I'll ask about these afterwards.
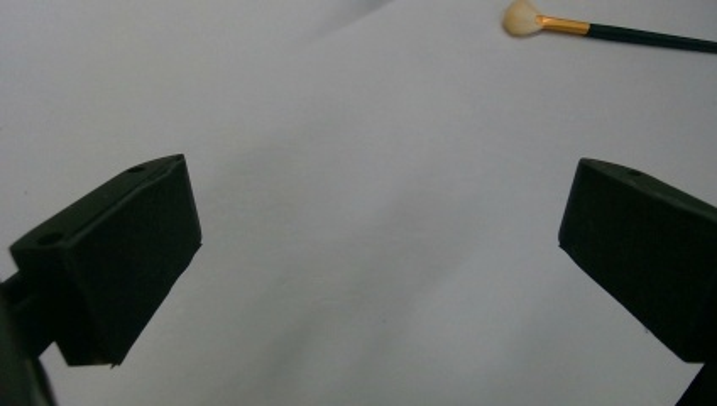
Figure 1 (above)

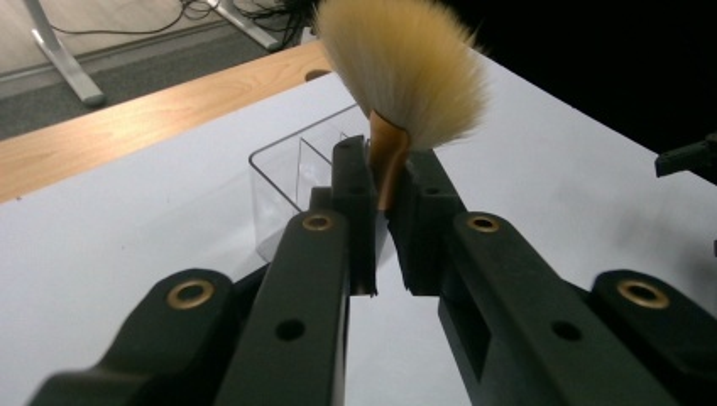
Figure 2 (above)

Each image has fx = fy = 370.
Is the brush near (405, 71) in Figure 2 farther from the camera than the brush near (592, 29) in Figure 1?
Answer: Nope
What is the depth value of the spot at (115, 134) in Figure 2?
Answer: Roughly 0.374 m
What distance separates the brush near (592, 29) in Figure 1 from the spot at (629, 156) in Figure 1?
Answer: Roughly 0.101 m
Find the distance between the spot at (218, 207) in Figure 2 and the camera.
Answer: Roughly 0.316 m
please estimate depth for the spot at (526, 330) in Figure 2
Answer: Roughly 0.053 m
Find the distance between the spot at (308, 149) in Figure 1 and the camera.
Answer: Roughly 0.202 m
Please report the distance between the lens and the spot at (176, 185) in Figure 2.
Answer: Roughly 0.324 m
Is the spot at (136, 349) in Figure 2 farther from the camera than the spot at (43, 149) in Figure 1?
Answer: Nope
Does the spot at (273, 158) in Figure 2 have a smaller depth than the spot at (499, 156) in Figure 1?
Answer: Nope
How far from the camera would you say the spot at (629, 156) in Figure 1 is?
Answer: Roughly 0.206 m
